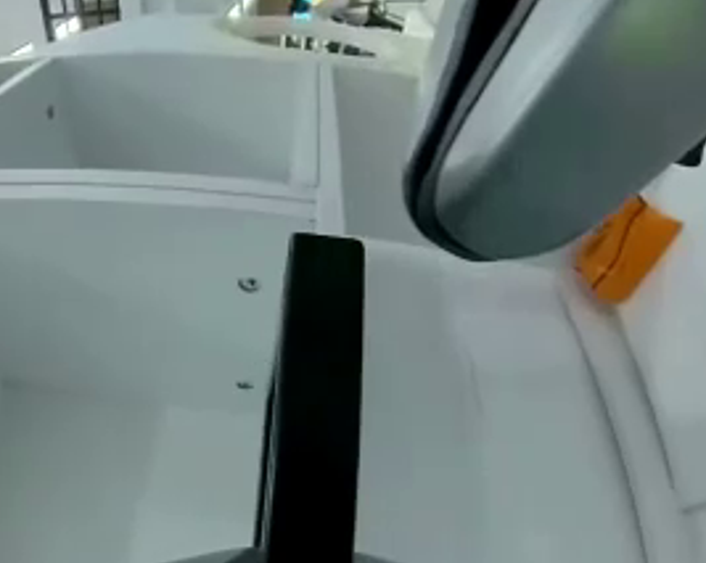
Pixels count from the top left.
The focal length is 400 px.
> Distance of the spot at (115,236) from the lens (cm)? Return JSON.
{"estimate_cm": 21.9}
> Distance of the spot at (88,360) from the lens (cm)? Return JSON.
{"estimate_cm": 30.8}
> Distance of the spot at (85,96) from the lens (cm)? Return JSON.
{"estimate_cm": 41.7}
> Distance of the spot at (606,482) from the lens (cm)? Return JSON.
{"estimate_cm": 41.4}
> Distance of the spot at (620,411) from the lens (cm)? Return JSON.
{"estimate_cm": 47.1}
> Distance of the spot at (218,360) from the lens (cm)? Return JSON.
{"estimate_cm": 31.4}
